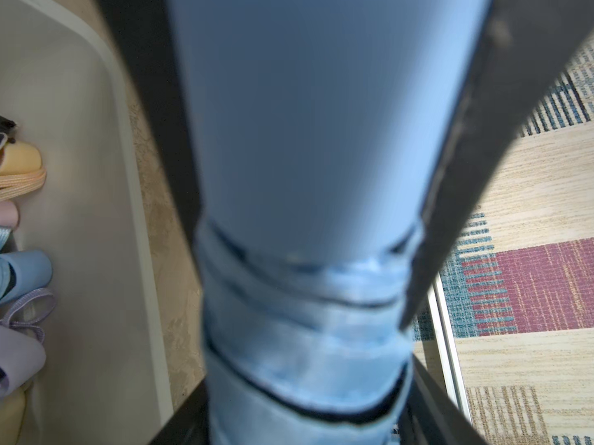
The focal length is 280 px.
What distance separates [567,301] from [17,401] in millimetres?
686

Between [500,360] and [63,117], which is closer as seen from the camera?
[63,117]

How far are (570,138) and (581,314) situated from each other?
0.975 ft

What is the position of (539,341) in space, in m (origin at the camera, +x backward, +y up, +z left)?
(-0.445, -0.188, -0.413)

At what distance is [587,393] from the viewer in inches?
16.14

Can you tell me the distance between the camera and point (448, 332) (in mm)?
482

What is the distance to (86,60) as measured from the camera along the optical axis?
197 mm

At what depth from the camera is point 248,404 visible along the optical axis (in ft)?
0.186

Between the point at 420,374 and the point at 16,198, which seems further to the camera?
the point at 16,198

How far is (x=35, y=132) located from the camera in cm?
21.8

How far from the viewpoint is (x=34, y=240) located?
0.229 m

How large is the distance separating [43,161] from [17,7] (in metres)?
0.099

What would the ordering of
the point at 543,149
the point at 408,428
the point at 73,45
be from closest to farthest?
the point at 408,428 → the point at 73,45 → the point at 543,149

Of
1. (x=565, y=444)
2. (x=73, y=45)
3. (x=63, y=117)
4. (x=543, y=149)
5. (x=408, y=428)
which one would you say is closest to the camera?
(x=408, y=428)

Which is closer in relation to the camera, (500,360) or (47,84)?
(47,84)

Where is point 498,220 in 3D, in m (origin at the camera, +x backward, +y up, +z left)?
(-0.499, 0.004, -0.385)

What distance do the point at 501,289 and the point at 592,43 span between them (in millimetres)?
496

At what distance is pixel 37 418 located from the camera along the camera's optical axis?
22.0 cm

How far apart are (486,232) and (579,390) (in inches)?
10.43

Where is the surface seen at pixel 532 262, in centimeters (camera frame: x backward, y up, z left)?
(-46.6, -6.7, -42.4)

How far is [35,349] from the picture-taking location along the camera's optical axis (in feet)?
0.655

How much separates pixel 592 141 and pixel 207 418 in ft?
2.347

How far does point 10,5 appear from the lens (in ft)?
0.522
